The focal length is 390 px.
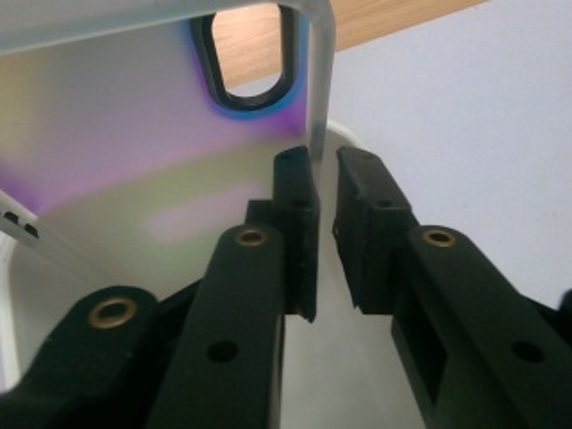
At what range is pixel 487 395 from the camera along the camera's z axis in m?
0.050

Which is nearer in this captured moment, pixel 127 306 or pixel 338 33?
pixel 127 306

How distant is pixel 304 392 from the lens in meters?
0.165

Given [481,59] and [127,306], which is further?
[481,59]

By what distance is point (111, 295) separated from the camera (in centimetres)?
6.7

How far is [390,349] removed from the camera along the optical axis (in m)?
0.167

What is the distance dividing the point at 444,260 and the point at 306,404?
0.119 metres

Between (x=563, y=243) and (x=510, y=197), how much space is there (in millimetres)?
33

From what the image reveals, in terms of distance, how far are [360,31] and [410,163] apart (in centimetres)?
11.6

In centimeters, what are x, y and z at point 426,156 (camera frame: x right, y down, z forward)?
(7.6, -3.2, 20.9)

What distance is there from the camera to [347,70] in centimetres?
23.2

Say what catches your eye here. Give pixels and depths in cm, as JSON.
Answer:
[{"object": "oval handle cutout", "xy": [247, 54], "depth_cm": 24.5}]

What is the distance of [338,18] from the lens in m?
0.270

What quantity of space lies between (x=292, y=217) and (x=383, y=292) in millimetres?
27

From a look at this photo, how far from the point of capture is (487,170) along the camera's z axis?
204 millimetres

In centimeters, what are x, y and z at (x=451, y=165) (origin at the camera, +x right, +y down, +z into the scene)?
(8.9, -2.6, 20.6)

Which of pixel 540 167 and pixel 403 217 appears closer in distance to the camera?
pixel 403 217

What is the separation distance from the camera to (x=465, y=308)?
0.060 m
